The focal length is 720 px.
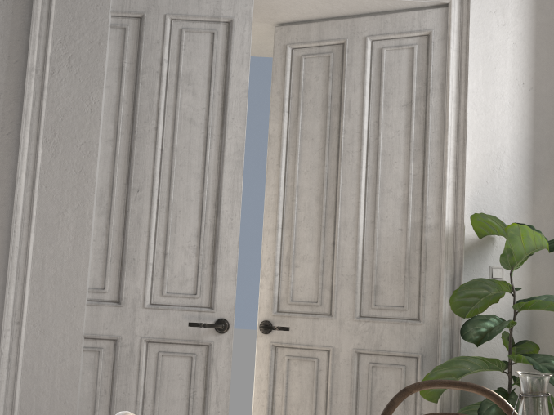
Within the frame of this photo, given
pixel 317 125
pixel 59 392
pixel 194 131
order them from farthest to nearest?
pixel 317 125
pixel 194 131
pixel 59 392

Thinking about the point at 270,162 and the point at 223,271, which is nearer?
the point at 223,271

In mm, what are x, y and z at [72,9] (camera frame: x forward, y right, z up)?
(4008, -1129, 1091)

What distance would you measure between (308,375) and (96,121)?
1826mm

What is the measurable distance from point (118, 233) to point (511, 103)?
88.1 inches

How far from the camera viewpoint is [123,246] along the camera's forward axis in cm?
386

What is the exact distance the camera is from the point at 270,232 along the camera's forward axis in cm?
425

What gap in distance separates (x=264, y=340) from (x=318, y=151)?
1138 mm

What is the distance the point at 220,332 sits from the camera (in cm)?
377

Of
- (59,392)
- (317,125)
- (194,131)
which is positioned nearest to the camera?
(59,392)

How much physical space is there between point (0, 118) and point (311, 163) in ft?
5.74

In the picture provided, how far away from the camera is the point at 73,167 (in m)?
3.88

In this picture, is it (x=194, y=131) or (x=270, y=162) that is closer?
(x=194, y=131)

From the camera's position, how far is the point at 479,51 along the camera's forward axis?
4.02 m

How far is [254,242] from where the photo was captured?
4518cm

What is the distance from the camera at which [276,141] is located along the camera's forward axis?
4.33m

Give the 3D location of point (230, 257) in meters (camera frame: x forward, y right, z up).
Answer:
(3.85, -0.25, -0.27)

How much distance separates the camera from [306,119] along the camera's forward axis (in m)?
4.30

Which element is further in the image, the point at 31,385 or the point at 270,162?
the point at 270,162

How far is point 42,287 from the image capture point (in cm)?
379

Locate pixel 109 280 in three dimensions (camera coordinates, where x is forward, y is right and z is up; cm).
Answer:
(384, -89, -39)

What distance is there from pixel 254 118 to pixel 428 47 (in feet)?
132

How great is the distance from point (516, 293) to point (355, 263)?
853 millimetres
